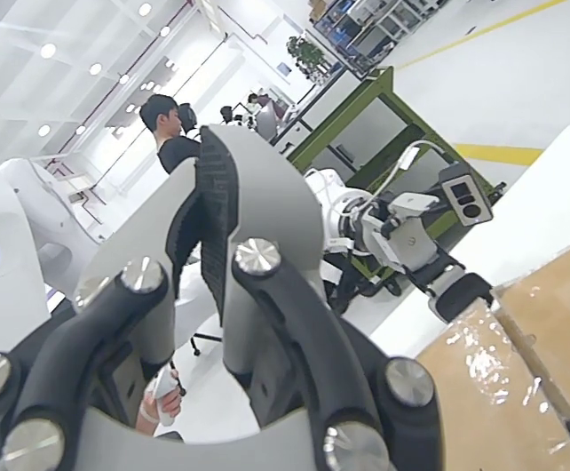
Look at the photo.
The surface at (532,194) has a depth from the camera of 29in.
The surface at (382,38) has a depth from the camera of 224in.
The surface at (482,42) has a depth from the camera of 137in.
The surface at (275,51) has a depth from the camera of 217in.
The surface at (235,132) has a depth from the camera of 4in.
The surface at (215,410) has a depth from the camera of 105in.
